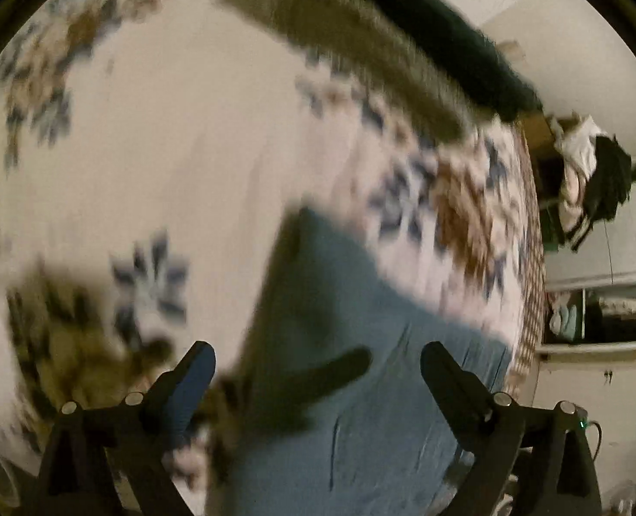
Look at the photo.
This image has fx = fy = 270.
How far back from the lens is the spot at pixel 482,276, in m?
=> Around 0.267 metres.
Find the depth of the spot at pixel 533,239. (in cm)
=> Around 40.4 centimetres.
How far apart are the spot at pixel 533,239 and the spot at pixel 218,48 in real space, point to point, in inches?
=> Around 23.2 inches.
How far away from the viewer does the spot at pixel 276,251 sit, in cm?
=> Around 15.3 centimetres.
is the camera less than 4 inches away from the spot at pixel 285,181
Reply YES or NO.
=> NO.
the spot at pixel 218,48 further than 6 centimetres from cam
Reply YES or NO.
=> YES.
